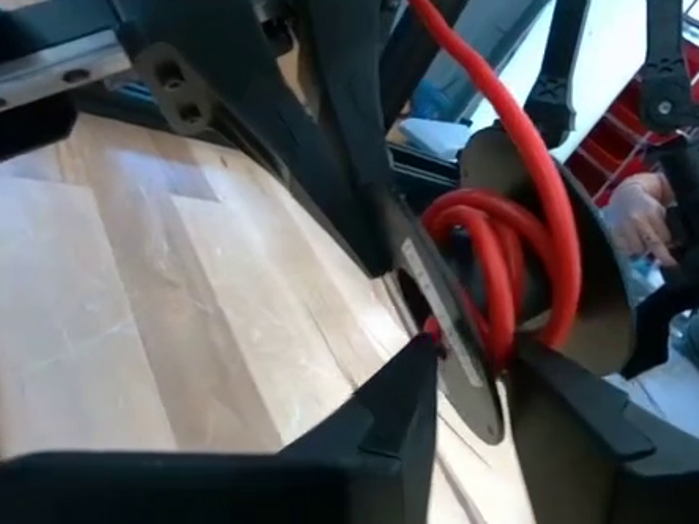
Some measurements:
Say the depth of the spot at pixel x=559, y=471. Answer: The spot at pixel x=559, y=471 sits about 6.7 cm away.
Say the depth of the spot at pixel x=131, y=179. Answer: The spot at pixel x=131, y=179 sits about 31.8 cm away.
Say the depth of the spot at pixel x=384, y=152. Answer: The spot at pixel x=384, y=152 sits about 13.4 cm away.
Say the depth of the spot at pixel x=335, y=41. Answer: The spot at pixel x=335, y=41 sits about 12.8 cm away.
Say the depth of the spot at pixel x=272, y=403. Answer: The spot at pixel x=272, y=403 sits about 23.8 cm away.
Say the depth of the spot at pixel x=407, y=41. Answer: The spot at pixel x=407, y=41 sits about 42.6 cm away.
